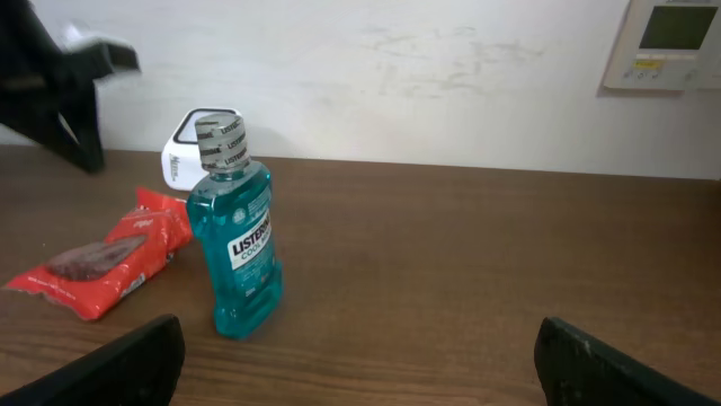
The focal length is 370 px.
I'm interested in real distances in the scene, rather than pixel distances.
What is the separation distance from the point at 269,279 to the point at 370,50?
394mm

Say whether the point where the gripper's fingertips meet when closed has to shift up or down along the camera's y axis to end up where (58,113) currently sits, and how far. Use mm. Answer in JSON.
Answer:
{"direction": "up", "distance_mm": 106}

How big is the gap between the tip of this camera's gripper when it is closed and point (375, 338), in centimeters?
22.4

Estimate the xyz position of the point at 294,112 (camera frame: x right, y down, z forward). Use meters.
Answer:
(-0.104, -0.149, 0.610)

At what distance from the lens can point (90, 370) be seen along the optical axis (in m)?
0.065

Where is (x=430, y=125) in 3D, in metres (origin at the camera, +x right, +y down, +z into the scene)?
(0.121, -0.125, 0.602)

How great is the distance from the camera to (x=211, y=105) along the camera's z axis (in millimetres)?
614

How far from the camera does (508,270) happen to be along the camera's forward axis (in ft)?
1.269

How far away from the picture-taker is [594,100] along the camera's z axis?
56.2cm

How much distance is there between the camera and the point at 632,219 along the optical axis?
48.8 cm

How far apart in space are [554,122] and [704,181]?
28.0 centimetres

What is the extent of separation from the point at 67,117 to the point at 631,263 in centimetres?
58.0

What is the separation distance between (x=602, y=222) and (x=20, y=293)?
0.654 metres

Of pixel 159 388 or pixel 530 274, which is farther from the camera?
pixel 530 274

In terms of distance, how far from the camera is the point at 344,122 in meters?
0.612

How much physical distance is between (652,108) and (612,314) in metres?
0.402

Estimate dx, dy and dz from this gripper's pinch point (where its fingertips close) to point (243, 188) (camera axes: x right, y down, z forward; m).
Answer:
(-0.079, -0.044, 0.160)

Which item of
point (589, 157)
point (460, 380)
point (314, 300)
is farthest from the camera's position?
point (589, 157)

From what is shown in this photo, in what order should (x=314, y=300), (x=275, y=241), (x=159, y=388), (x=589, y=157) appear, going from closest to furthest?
1. (x=159, y=388)
2. (x=314, y=300)
3. (x=275, y=241)
4. (x=589, y=157)

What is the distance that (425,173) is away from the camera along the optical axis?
59.8cm

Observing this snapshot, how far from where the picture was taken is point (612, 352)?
72 mm

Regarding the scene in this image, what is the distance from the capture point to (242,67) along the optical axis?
58.0 centimetres

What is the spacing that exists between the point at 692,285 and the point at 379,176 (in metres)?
0.397

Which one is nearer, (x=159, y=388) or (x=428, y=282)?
(x=159, y=388)

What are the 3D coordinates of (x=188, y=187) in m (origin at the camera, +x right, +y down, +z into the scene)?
(-0.239, -0.020, 0.517)

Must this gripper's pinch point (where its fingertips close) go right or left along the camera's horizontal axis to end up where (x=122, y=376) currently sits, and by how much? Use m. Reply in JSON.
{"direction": "left", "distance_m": 0.046}
